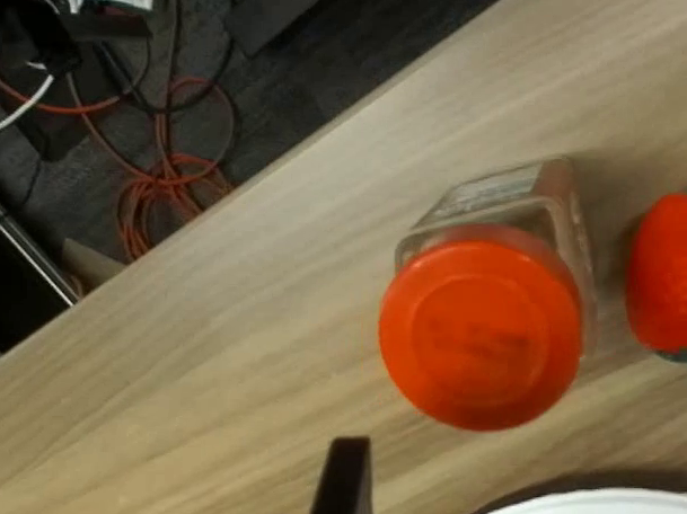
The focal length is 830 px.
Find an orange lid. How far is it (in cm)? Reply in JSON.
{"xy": [483, 299], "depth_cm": 17.0}
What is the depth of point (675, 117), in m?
0.25
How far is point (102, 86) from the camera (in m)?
1.38
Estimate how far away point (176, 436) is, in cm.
32.8
